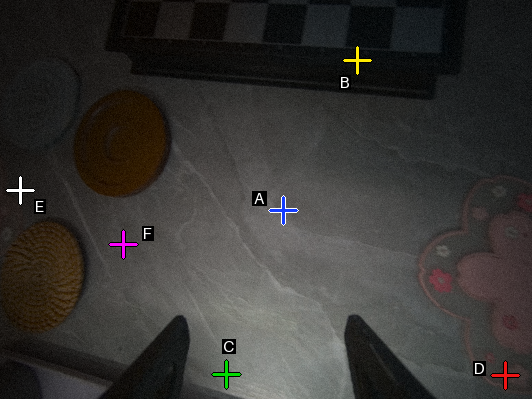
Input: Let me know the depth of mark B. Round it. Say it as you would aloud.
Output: nineteen centimetres
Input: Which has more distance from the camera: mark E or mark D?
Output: mark E
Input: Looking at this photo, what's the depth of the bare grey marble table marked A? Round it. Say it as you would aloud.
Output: twenty-two centimetres
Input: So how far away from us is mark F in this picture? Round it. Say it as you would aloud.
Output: twenty-four centimetres
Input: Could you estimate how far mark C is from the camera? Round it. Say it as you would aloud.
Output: twenty-one centimetres
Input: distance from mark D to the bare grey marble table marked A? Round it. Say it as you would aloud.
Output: twenty-one centimetres
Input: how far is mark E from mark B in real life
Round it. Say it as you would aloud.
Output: thirty-nine centimetres
